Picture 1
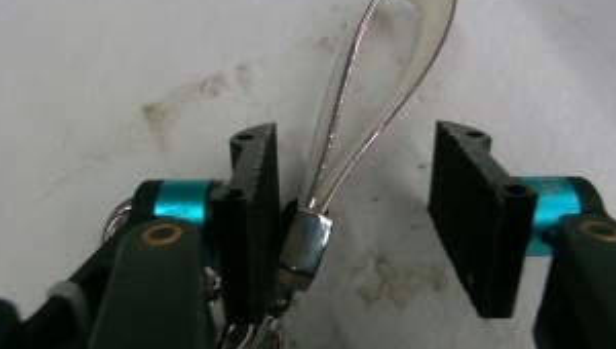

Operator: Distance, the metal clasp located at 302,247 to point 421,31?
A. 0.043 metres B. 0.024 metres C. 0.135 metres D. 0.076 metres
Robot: D. 0.076 metres
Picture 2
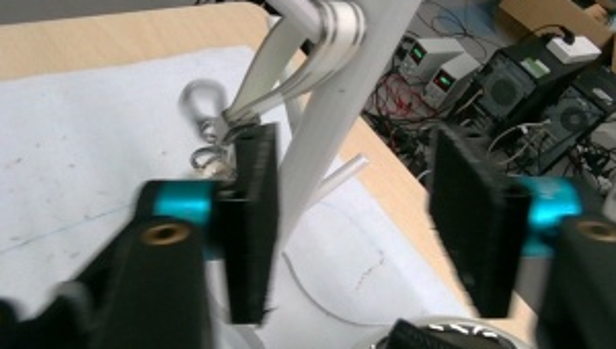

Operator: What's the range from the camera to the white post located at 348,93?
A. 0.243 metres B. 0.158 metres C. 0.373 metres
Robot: B. 0.158 metres
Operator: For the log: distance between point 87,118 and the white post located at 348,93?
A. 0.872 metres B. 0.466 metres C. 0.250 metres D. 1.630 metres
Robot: C. 0.250 metres
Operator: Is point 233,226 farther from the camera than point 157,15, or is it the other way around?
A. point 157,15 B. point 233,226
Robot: A. point 157,15
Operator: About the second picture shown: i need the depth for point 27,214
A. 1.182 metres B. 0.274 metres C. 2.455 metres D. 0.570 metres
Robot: B. 0.274 metres
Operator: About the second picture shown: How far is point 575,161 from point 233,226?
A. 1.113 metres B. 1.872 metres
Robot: B. 1.872 metres
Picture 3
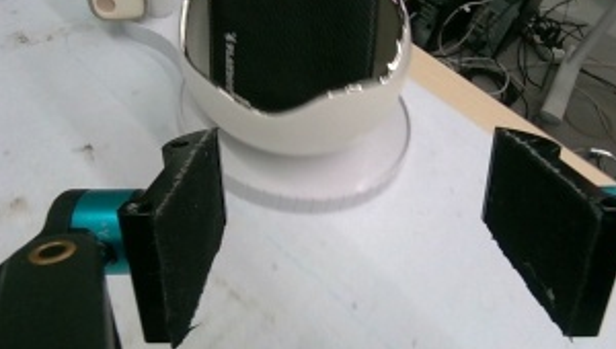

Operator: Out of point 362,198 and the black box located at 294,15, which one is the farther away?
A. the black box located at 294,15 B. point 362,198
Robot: B. point 362,198
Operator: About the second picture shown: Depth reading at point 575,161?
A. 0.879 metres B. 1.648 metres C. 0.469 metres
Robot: B. 1.648 metres
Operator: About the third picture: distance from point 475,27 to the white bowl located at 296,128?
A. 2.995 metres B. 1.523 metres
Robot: B. 1.523 metres
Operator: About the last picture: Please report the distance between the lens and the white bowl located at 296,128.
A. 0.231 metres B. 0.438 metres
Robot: A. 0.231 metres
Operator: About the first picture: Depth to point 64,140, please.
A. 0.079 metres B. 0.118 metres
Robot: B. 0.118 metres
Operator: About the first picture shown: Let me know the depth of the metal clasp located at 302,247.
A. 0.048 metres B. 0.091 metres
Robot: B. 0.091 metres
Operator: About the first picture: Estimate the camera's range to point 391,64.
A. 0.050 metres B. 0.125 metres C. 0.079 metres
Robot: B. 0.125 metres
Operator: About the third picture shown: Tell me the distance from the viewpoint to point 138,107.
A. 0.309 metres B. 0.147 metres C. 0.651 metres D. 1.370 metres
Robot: A. 0.309 metres
